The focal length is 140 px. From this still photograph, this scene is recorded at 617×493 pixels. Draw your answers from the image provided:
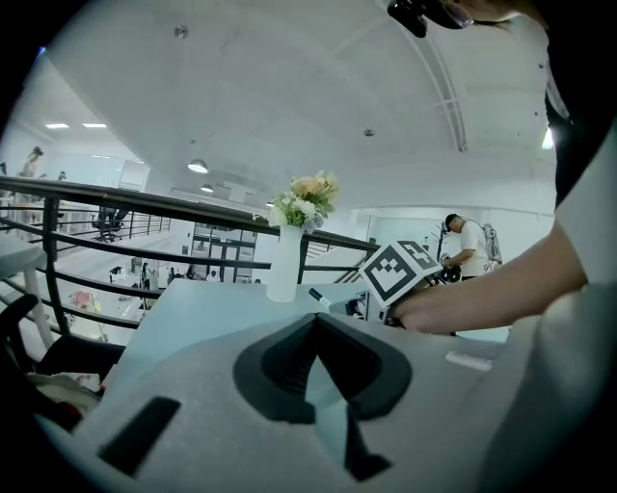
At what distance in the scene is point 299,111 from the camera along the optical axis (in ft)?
8.06

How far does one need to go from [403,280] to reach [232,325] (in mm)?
322

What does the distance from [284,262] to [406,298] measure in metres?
0.34

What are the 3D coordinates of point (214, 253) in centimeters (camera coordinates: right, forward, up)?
(-502.9, 655.2, -51.4)

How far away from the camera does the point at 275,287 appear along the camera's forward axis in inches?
16.70

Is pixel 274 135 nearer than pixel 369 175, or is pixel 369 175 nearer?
pixel 274 135

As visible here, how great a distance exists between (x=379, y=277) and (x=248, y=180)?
690.8 cm

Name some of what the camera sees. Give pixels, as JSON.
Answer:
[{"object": "pen", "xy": [319, 298]}]

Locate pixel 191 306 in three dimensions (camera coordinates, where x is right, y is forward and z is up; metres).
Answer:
(-0.288, 0.267, -0.149)

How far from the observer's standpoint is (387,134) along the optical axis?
2.67 m

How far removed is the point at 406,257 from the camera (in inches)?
5.92

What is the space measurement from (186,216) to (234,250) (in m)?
7.55

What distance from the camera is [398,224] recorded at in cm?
498.9

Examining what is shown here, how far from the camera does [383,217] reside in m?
5.46

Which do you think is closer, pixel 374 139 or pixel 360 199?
pixel 374 139

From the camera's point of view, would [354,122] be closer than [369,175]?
Yes

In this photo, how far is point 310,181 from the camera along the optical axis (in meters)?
0.39

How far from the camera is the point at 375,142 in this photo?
120.81 inches
